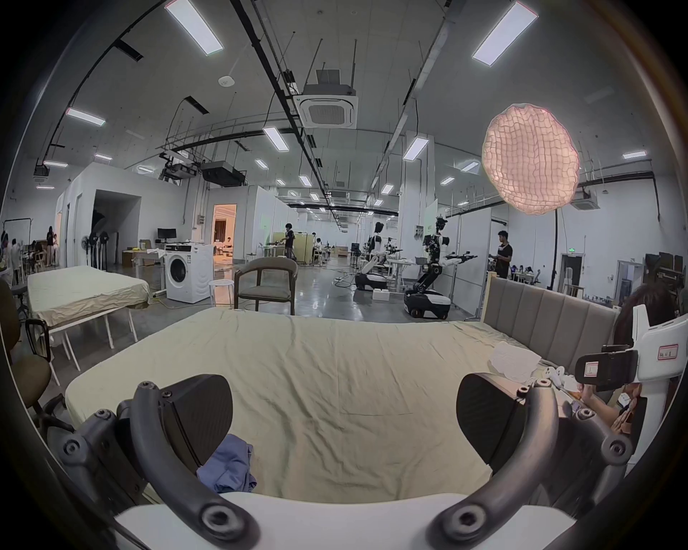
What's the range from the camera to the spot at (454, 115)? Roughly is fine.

406 centimeters

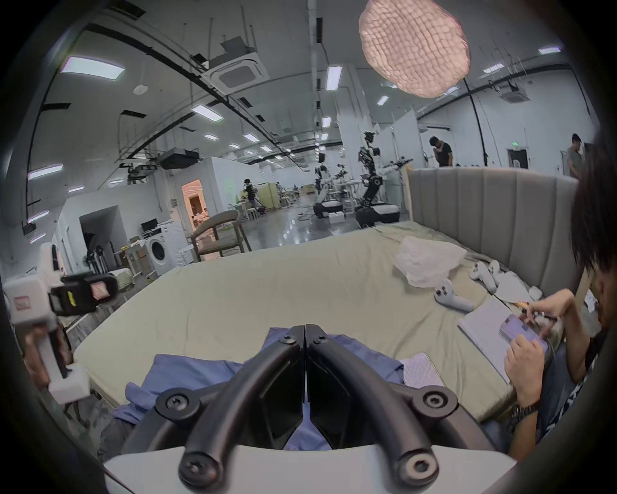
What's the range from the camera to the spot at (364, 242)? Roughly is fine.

97 centimeters

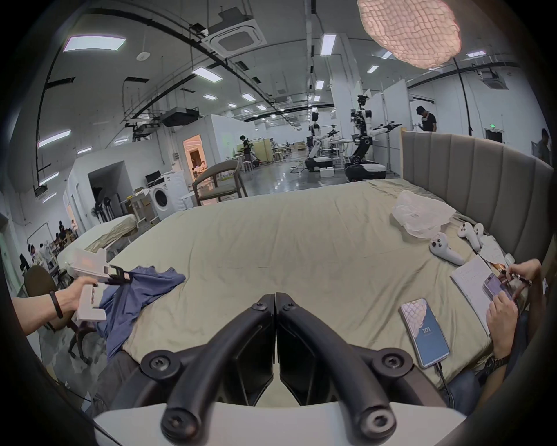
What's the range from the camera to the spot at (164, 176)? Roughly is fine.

248 centimeters

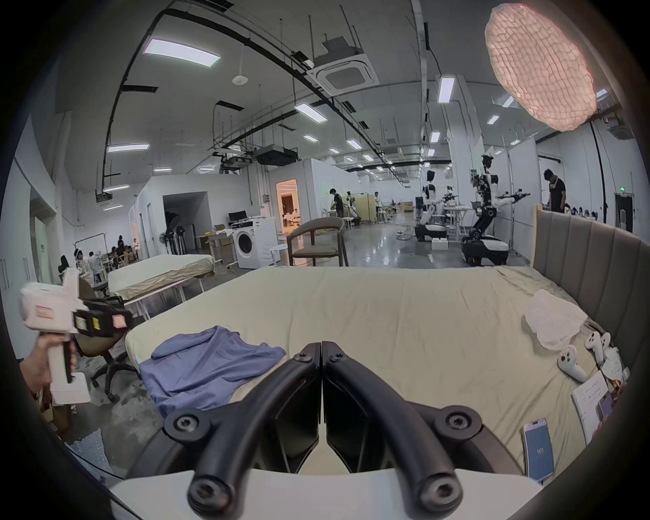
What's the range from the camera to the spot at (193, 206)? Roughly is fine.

693 centimeters

